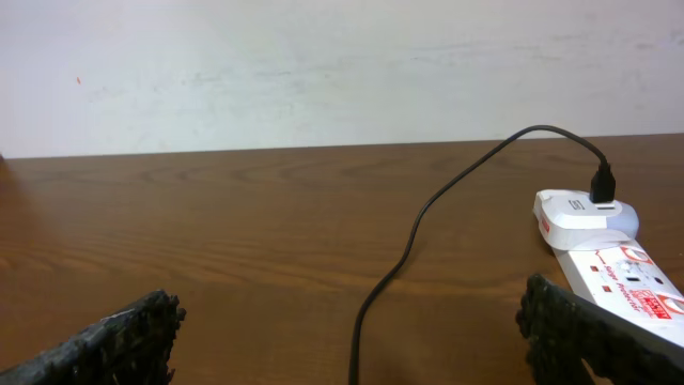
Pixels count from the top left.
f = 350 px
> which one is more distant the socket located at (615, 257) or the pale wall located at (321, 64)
The pale wall sits farther back.
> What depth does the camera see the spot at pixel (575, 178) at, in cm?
44.7cm from the camera.
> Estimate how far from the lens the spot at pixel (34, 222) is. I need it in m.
Its depth is about 0.542m.
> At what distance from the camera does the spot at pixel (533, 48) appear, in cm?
49.2cm, roughly.
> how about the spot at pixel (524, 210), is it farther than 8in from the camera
yes
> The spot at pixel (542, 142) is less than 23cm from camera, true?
no
